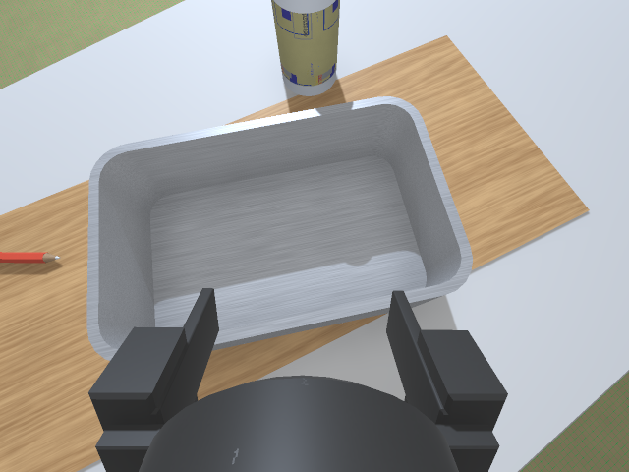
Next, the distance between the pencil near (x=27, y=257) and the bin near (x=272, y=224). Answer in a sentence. In the real scene, the pencil near (x=27, y=257) and the bin near (x=272, y=224) are separated by 9.0 in, point to point.
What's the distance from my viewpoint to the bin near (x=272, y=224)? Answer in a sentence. Measured from the camera, the bin near (x=272, y=224) is 12.3 in away.
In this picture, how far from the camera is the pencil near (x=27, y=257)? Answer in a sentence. The camera is separated from the pencil near (x=27, y=257) by 11.8 in.
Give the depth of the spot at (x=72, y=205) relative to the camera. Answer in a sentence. The distance between the lens and the spot at (x=72, y=205) is 12.8 in.
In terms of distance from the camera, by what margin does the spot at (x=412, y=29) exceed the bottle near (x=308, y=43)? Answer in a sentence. Along the optical axis, the spot at (x=412, y=29) is offset behind the bottle near (x=308, y=43) by 3.7 in.
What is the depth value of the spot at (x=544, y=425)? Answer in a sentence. The distance from the camera to the spot at (x=544, y=425) is 10.2 in.
